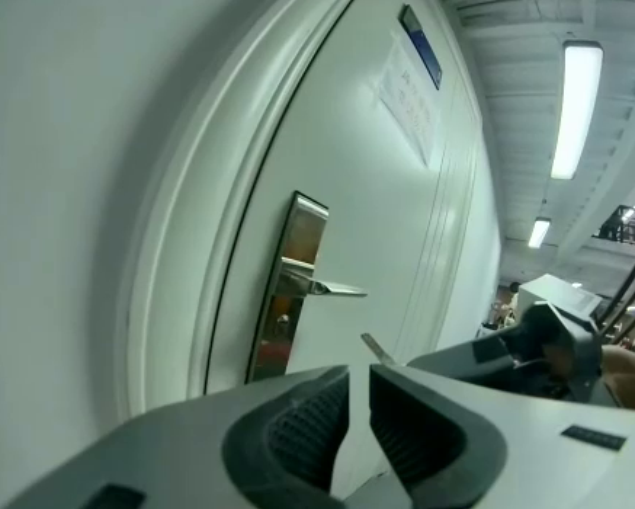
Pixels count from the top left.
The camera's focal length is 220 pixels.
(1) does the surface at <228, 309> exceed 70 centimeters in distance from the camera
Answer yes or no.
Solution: no
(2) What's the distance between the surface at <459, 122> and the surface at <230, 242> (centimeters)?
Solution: Roughly 101 centimeters in a straight line.
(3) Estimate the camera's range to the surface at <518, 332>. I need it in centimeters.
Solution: 11 centimeters from the camera.
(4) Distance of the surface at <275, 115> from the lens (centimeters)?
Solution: Approximately 28 centimeters.
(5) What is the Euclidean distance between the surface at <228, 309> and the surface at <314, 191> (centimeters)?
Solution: That's roughly 21 centimeters.
